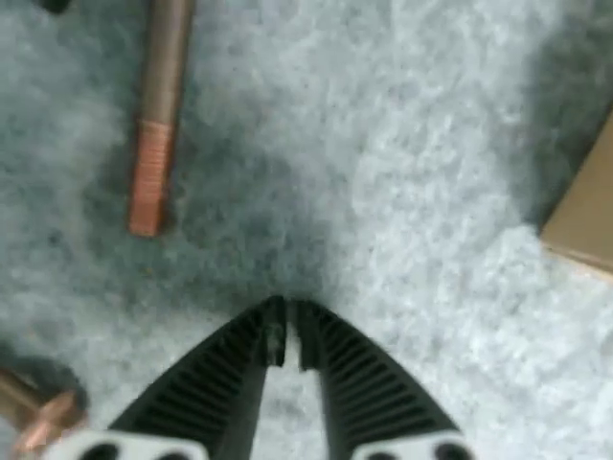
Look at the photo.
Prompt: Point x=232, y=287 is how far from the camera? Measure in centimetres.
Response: Maybe 12.9 centimetres.

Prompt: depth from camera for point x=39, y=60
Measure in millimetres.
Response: About 115 millimetres from the camera.

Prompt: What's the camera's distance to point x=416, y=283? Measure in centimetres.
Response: Its depth is about 13.0 centimetres.

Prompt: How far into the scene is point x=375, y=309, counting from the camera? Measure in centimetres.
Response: Close to 13.1 centimetres.

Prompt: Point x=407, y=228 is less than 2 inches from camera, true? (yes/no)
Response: No

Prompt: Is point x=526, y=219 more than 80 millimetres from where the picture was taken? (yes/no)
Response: Yes

